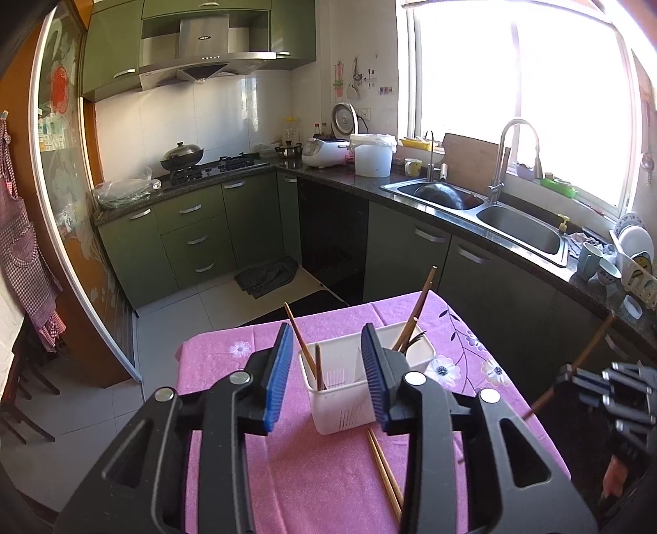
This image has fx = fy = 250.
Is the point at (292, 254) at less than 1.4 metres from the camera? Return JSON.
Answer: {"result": false}
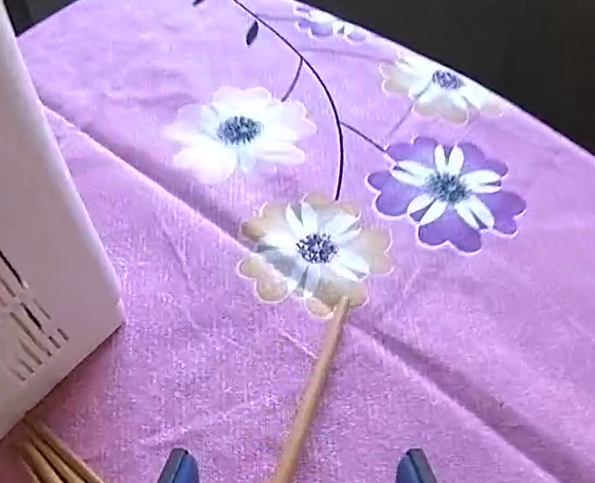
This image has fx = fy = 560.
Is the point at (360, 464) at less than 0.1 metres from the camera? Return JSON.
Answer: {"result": false}
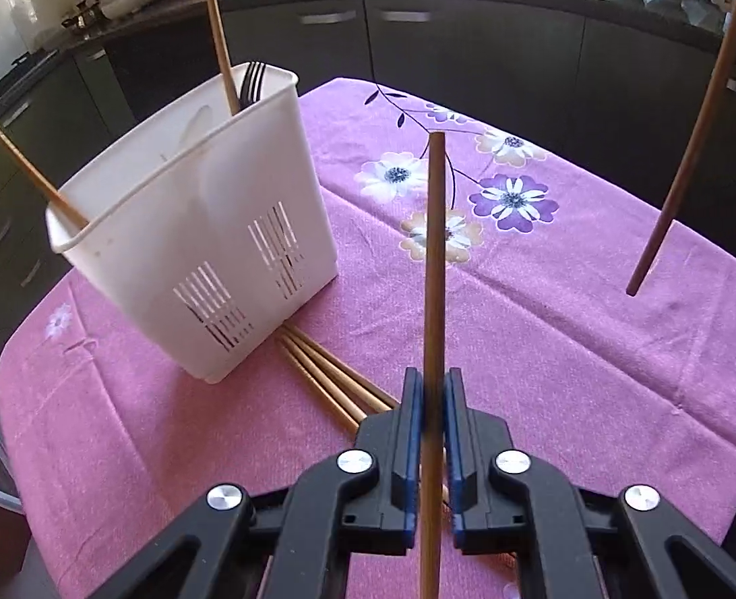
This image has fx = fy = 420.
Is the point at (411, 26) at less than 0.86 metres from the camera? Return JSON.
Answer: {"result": true}
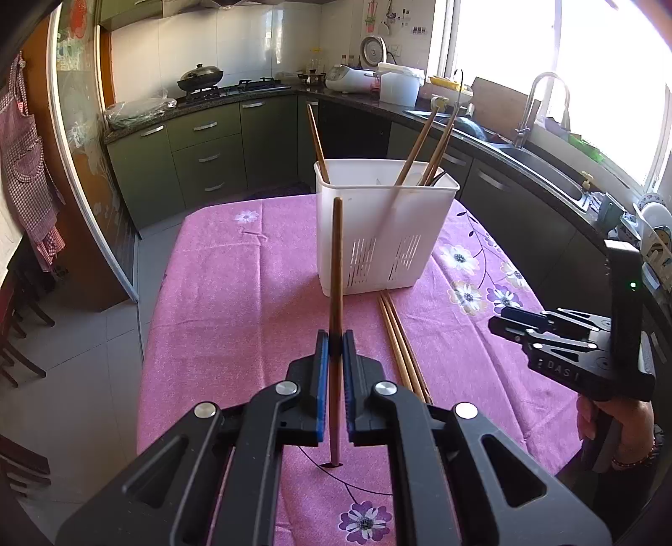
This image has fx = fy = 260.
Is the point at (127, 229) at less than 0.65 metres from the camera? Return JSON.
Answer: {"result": false}
